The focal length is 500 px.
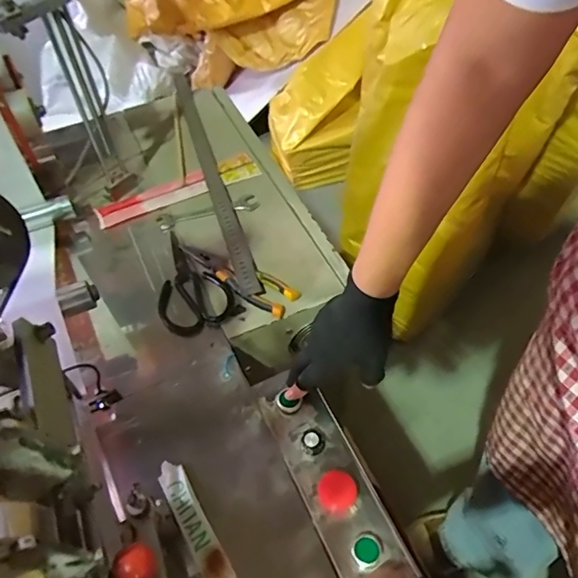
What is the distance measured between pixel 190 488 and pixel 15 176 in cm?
51.0

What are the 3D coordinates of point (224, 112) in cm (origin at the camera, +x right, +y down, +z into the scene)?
(-12.6, -34.1, 98.8)

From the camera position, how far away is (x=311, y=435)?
1.779ft

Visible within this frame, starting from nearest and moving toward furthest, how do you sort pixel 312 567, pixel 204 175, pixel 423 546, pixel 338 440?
1. pixel 312 567
2. pixel 338 440
3. pixel 204 175
4. pixel 423 546

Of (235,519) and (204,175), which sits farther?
(204,175)

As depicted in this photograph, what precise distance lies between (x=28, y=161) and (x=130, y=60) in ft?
5.36

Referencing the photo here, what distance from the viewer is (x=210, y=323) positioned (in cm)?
65.7

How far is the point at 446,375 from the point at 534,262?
1.264 feet

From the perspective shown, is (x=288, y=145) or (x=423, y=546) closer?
(x=423, y=546)

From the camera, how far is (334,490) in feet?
1.66

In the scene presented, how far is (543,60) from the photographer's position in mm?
355

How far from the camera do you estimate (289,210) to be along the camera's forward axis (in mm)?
782

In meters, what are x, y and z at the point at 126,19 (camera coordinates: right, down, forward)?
(-0.686, -1.135, 2.169)

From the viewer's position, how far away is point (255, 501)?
519mm

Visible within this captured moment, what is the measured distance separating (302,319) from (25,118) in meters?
0.61

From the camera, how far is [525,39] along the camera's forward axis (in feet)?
1.10

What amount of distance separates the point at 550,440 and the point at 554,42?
0.49m

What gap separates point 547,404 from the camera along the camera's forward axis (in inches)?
24.05

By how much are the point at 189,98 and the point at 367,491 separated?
80.3cm

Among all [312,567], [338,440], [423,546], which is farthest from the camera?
[423,546]

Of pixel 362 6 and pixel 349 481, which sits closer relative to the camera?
pixel 349 481

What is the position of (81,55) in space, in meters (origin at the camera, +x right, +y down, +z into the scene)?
(-0.276, -0.310, 0.681)

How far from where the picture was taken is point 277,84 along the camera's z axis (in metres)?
1.75
